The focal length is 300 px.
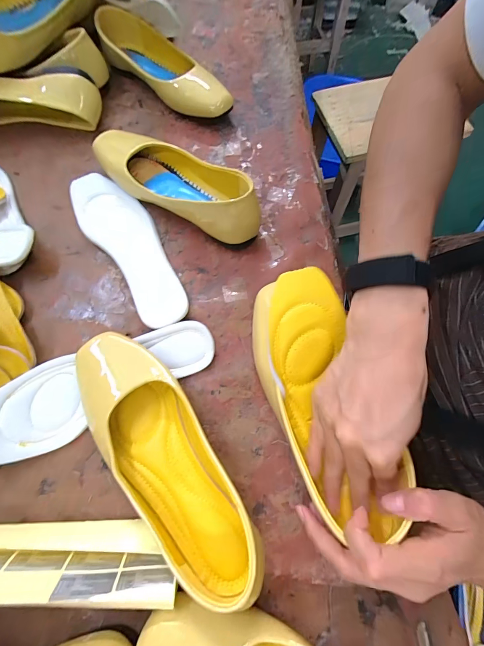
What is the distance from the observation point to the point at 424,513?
197 mm

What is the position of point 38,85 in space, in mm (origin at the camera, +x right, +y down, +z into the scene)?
(-275, -321, 403)

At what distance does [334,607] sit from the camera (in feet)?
0.791

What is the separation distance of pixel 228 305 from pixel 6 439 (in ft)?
0.797

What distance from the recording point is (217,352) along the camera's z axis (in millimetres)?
317

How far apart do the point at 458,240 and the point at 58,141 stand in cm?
56.8

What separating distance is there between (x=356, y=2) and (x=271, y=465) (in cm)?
225.2

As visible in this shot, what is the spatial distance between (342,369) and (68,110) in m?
0.476

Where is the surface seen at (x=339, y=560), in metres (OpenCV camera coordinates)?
(0.070, 0.169, 0.212)

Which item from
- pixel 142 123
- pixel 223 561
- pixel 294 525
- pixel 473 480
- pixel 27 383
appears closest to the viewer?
pixel 223 561

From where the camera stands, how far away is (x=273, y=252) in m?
0.360

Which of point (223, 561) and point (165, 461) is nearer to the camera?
point (223, 561)

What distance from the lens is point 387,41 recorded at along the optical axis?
62.99 inches

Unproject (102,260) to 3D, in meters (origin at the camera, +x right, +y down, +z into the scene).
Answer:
(-0.165, -0.074, 0.354)

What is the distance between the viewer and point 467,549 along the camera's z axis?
198 mm

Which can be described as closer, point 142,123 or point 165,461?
point 165,461

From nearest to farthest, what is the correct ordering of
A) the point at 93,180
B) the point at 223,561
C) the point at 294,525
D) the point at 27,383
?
the point at 223,561 < the point at 294,525 < the point at 27,383 < the point at 93,180

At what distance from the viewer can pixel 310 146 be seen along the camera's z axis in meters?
0.421

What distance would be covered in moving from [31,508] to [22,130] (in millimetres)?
499

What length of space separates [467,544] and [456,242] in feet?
1.115

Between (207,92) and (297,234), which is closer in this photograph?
(297,234)

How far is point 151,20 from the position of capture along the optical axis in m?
0.436

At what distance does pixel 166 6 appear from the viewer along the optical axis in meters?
0.389
